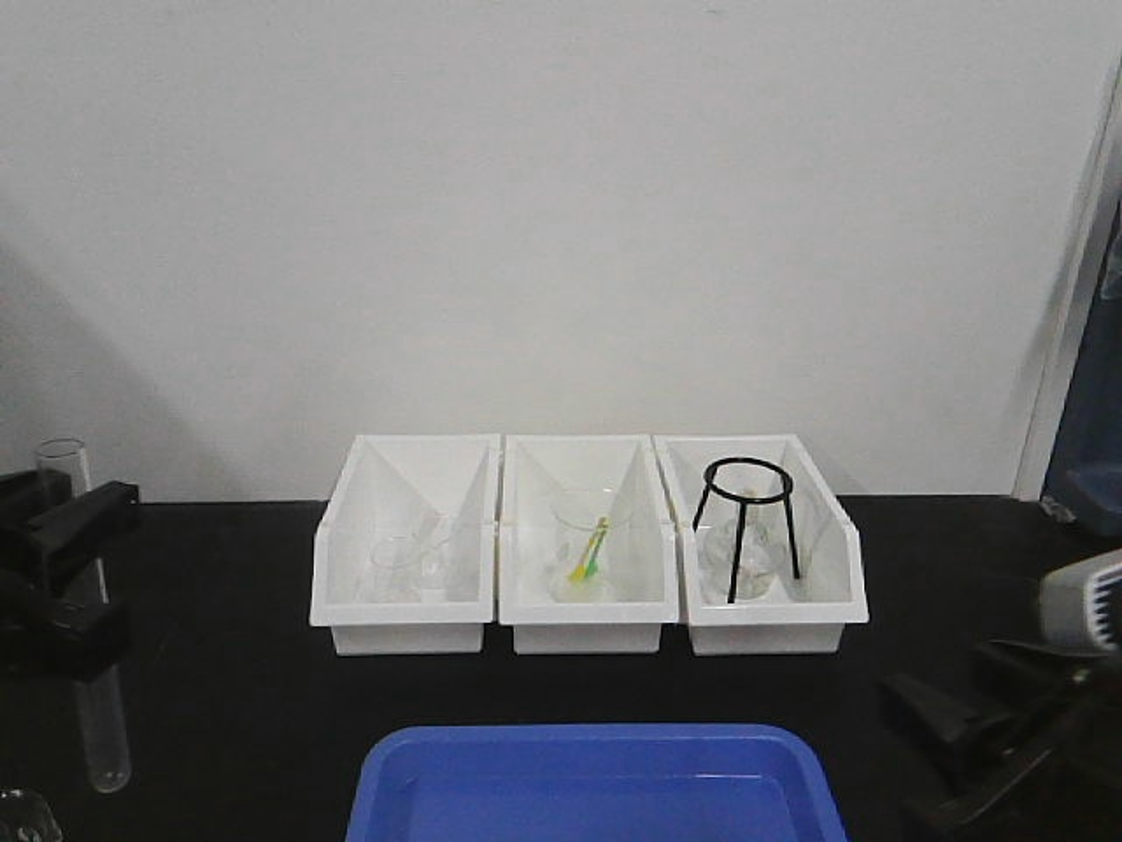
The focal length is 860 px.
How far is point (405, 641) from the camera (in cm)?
76.6
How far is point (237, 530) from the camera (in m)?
0.953
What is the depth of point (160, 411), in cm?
97.2
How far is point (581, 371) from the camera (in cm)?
95.5
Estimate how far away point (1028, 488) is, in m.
1.007
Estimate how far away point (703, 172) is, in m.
0.869
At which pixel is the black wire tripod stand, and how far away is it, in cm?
(730, 460), 91.4 cm
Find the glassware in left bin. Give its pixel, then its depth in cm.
(402, 567), 85.7 cm
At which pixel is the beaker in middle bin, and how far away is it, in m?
(582, 530), 0.937 m
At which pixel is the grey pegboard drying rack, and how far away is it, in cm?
(1086, 478), 96.3 cm
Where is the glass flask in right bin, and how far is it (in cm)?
(761, 570), 85.3 cm
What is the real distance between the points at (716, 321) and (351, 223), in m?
0.396
